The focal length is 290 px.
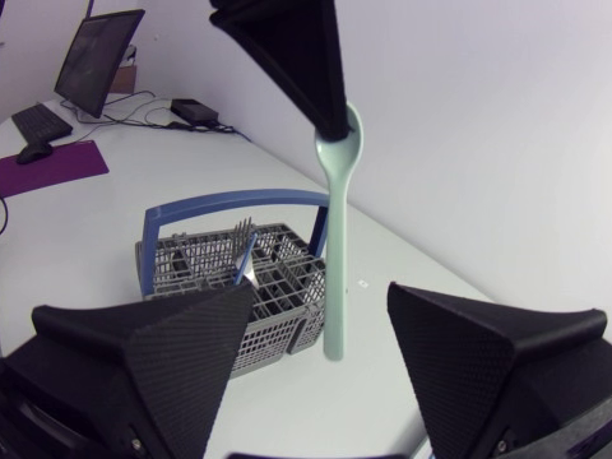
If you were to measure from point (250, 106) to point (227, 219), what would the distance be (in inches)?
24.07

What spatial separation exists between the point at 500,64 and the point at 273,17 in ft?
2.232

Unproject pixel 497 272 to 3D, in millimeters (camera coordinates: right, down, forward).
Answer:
(491, 117, 625)

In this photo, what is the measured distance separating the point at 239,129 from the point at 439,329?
3.748ft

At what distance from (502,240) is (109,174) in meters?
0.993

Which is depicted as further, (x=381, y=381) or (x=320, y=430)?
(x=381, y=381)

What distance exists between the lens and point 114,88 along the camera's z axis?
1.644 metres

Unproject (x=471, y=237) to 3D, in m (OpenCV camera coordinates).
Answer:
(0.419, 0.025, 0.655)

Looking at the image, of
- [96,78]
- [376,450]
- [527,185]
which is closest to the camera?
[376,450]

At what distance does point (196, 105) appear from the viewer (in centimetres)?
109.5

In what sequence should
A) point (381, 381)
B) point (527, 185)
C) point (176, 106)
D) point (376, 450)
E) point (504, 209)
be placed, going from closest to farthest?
point (376, 450)
point (381, 381)
point (527, 185)
point (504, 209)
point (176, 106)

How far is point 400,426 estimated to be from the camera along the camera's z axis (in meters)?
0.312

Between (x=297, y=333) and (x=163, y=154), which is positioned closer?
(x=297, y=333)

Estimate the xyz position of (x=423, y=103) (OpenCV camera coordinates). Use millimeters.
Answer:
(296, -316, 640)

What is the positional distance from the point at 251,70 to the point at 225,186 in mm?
555

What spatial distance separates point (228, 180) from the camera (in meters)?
0.751

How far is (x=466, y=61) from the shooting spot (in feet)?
1.759

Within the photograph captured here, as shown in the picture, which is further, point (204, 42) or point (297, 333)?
point (204, 42)

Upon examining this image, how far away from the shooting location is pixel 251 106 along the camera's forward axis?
39.89 inches

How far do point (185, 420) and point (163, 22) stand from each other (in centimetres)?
206.3

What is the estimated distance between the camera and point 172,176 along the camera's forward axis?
2.221ft

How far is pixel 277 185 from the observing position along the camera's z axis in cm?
80.4

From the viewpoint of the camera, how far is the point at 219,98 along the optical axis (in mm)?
1123
